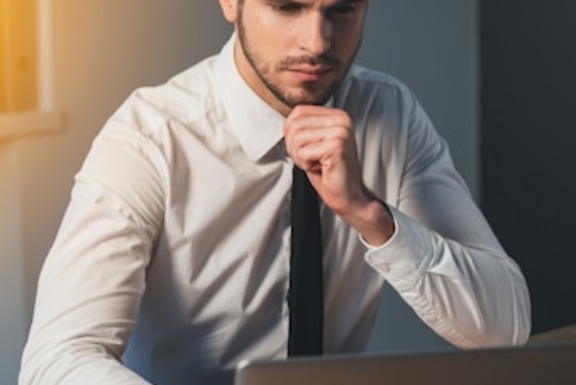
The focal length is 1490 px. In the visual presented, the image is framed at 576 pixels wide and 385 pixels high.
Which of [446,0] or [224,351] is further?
[446,0]

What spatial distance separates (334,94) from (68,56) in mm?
972

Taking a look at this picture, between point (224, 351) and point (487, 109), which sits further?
point (487, 109)

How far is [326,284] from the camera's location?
2.24 m

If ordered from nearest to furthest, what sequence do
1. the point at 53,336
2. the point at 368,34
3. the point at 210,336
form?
the point at 53,336
the point at 210,336
the point at 368,34

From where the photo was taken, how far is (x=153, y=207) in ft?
6.88

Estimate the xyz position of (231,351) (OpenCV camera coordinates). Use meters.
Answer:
(-0.08, 0.23, 2.19)

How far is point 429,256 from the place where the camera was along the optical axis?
201 centimetres

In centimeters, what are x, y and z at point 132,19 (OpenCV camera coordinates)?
(-33, -37, 322)

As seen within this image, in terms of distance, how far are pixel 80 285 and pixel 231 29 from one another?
1.58m

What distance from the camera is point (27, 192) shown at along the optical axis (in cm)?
310

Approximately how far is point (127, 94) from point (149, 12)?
0.19 m

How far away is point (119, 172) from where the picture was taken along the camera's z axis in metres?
2.06

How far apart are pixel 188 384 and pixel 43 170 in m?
1.06

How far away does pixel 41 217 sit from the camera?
3.13 m

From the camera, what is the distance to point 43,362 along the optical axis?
1.81m

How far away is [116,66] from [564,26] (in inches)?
42.2

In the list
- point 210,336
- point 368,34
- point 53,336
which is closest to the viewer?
point 53,336

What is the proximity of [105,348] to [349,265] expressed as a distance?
1.70ft

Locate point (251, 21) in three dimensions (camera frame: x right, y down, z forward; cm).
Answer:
(-5, -24, 209)

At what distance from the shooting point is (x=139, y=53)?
10.6ft

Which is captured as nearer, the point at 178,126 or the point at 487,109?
the point at 178,126

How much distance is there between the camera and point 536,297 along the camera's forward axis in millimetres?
3679
